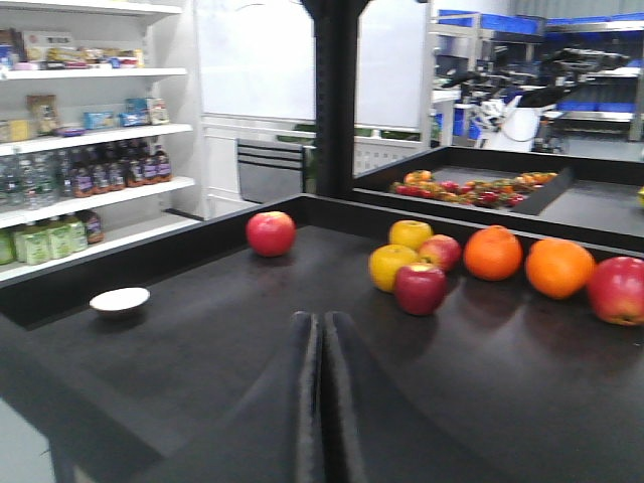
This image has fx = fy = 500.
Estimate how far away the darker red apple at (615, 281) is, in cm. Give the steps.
Real size ≈ 9.5 cm
Edges: (615, 257), (615, 323)
Apparent size = 323 − 257 = 66 px
Distance = focal length × real size / apparent size = 500 × 9.5 / 66 = 72.0 cm
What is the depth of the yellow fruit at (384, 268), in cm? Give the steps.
Real size ≈ 8.1 cm
Edges: (373, 282), (404, 245)
Apparent size = √((404 − 373)² + (282 − 245)²) = 48 px
Distance = focal length × real size / apparent size = 500 × 8.1 / 48 = 84.4 cm
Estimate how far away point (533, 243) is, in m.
0.88
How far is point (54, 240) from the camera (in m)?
2.39
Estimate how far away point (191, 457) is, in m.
0.06
